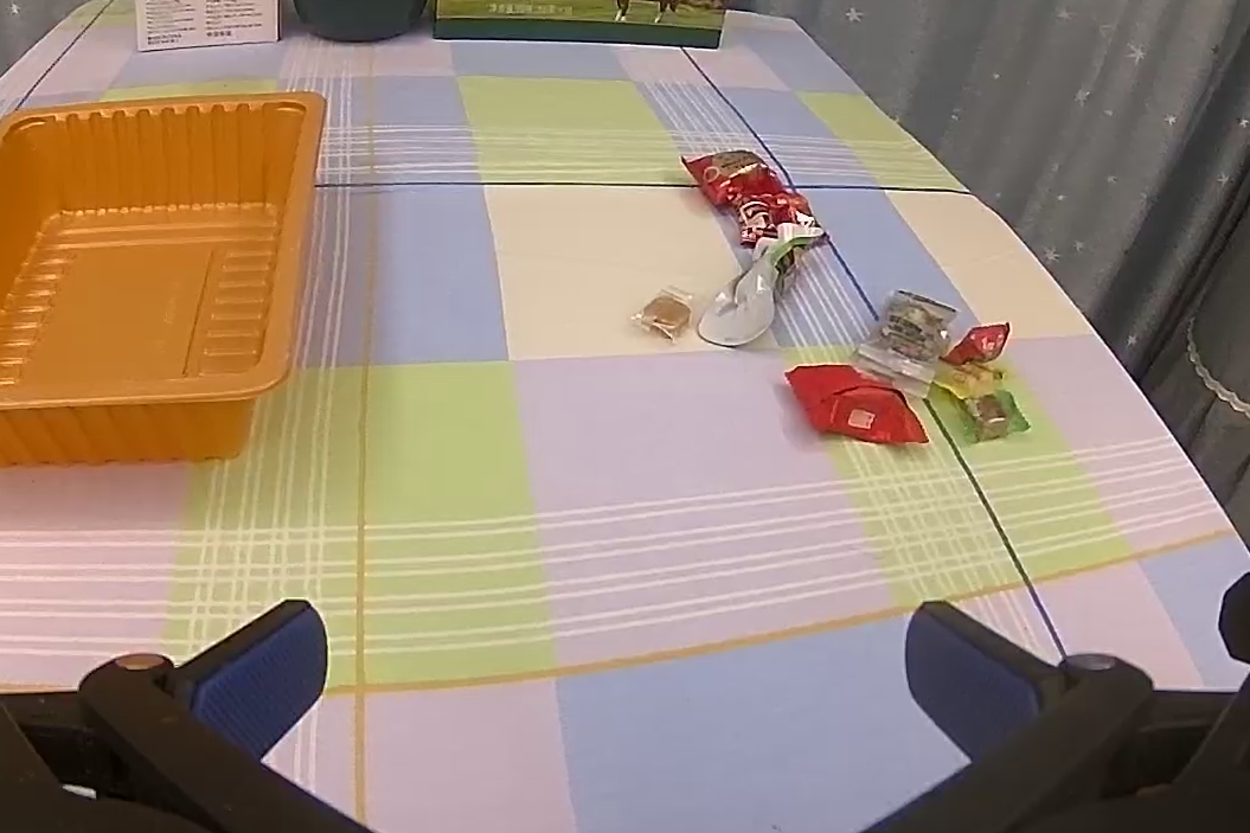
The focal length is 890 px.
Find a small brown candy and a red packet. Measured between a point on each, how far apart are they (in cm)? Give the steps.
Small brown candy: pixel (660, 318), depth ~ 46.5 cm
Red packet: pixel (856, 404), depth ~ 42.0 cm
Gap across the image ~ 10.4 cm
Depth gap = 46.5 - 42.0 = 4.5 cm
Straight-line distance = sqrt(gap across the image**2 + depth gap**2) = sqrt(10.4**2 + 4.5**2) = 11.3 cm
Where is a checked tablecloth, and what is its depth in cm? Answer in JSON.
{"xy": [595, 475], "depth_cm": 38.8}
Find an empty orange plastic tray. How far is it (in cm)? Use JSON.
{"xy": [85, 292], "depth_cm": 42.5}
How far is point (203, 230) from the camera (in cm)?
47.9
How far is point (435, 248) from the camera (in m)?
0.498
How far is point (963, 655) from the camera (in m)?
0.112
